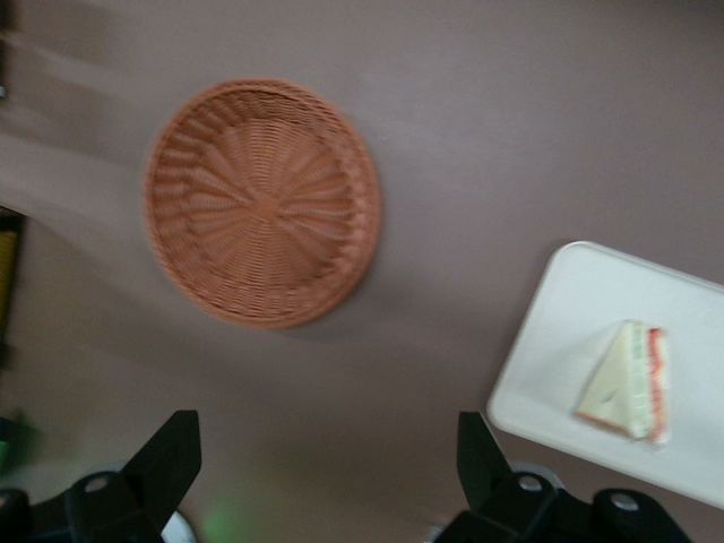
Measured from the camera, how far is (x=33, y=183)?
60.7 cm

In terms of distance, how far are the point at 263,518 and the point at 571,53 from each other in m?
0.755

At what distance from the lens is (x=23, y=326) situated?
2.138 feet

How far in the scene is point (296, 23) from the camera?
52.6 cm

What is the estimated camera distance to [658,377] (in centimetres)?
50.3

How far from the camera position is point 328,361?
604 millimetres

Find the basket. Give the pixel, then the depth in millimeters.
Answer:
(264,201), 558 millimeters

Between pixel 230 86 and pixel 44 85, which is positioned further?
pixel 44 85

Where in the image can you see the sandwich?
[627, 381]

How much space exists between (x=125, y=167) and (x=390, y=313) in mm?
407

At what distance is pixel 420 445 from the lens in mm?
611

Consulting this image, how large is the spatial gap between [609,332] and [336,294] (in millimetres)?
345

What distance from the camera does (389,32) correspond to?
51.5 centimetres

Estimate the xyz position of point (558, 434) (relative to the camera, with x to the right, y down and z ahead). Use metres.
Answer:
(0.258, 0.210, 0.582)

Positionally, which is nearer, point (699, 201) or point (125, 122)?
point (699, 201)

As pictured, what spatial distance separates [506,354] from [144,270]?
1.664 ft

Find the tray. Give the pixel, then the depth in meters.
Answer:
(565, 341), 0.558 meters

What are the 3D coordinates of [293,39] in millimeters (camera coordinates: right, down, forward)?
(-87, -289, 529)

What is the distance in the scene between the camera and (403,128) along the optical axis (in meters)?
0.533

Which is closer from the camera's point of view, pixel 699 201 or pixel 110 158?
pixel 699 201
